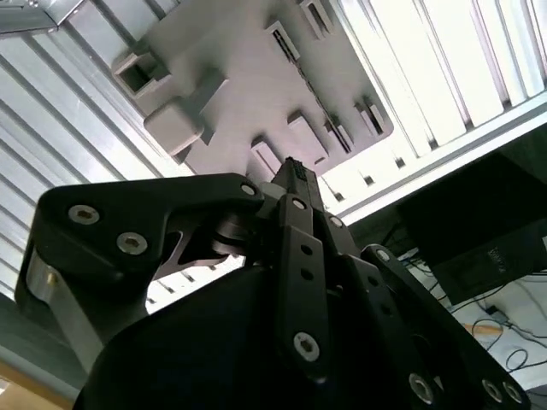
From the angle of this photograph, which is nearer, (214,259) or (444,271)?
(214,259)

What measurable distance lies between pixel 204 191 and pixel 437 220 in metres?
1.217

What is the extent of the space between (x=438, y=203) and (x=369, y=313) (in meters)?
1.261

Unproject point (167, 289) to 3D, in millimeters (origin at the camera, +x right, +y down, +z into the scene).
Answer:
(-153, 127, 495)

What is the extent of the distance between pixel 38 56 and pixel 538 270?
4.251 feet

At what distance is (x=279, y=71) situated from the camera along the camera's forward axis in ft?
1.067

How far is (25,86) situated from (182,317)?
15.42 inches

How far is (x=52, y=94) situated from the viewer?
0.349 metres

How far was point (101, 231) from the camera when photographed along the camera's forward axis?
0.247 feet

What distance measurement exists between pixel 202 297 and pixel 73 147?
0.379 m

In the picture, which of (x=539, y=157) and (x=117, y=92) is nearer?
(x=117, y=92)

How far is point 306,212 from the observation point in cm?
12.3

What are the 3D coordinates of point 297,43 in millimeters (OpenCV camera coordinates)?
(23, -147, 312)

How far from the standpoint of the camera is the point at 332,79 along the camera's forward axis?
328 mm

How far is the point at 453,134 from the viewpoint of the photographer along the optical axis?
14.28 inches

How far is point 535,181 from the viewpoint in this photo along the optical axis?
101.6cm

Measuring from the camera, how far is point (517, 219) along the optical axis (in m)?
0.968

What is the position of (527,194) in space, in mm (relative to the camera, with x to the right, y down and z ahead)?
(762, -23, 1000)

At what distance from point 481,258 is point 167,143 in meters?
1.070

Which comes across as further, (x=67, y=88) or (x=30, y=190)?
(x=30, y=190)

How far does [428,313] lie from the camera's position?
10.1 cm

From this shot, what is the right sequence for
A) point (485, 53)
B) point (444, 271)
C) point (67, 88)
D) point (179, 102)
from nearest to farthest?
1. point (179, 102)
2. point (485, 53)
3. point (67, 88)
4. point (444, 271)

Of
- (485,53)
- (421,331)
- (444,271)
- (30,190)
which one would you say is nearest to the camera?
(421,331)
